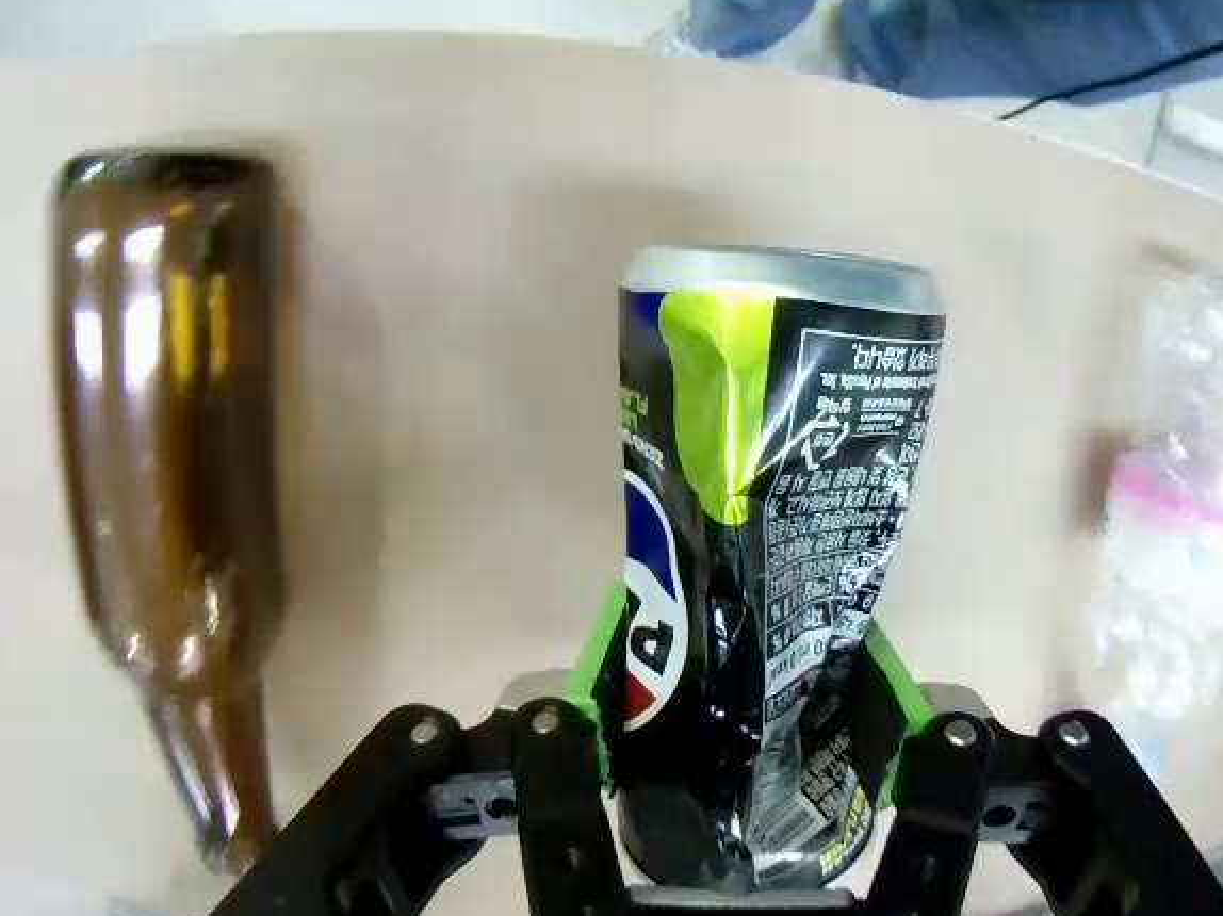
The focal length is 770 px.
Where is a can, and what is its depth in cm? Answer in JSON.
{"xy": [778, 540], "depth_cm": 10.4}
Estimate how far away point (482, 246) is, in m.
0.174
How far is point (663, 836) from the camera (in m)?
0.118
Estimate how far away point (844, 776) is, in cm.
12.3
